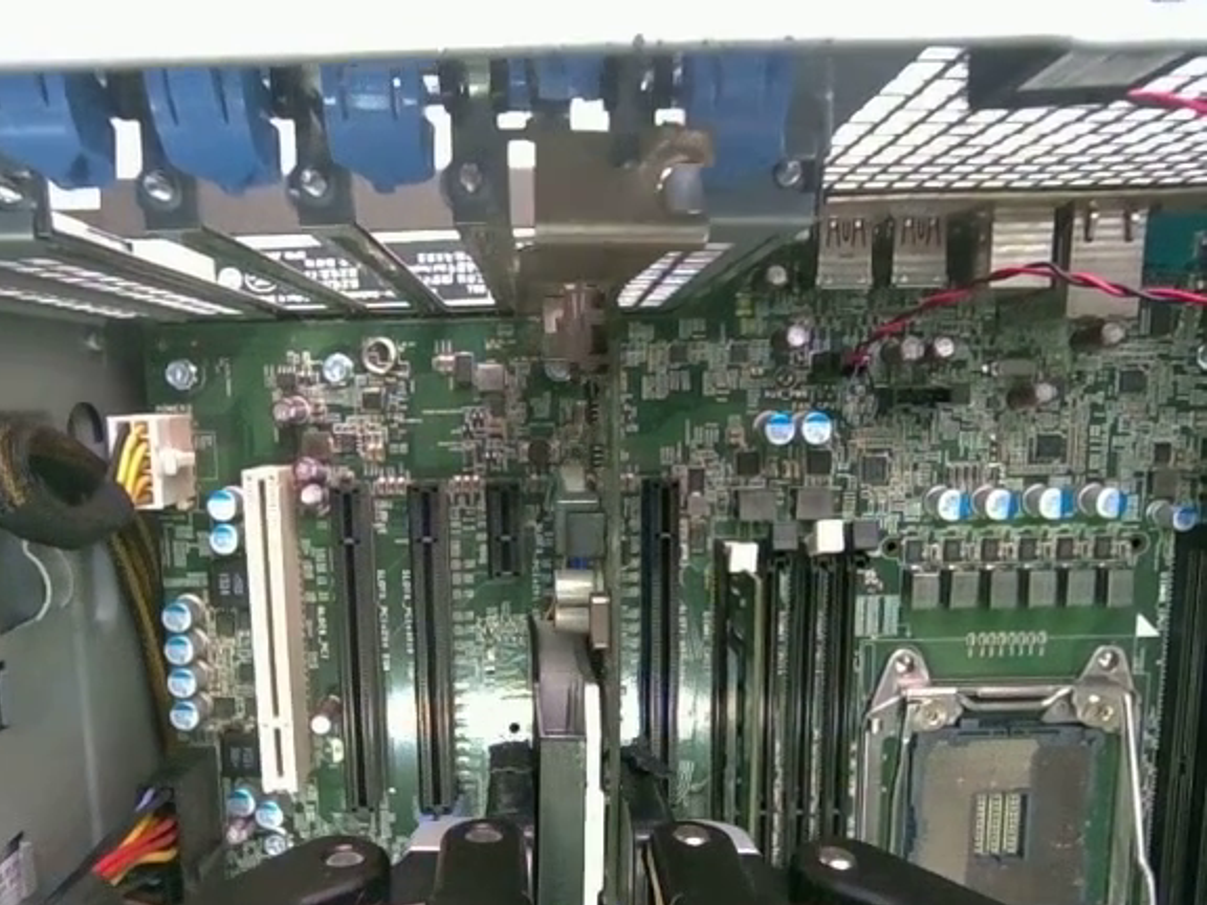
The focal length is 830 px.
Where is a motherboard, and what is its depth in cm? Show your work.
Pixel: (864, 596)
Edge pixels: (179, 677), (1169, 598)
Size in pixels = √((1169 − 179)² + (677 − 598)²) = 993 px
Real size ≈ 27.0 cm
Distance = focal length × real size / size in pixels = 830 × 27.0 / 993 = 22.6 cm
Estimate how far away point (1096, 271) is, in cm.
18.2
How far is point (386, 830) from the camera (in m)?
0.23
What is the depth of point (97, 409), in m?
0.21
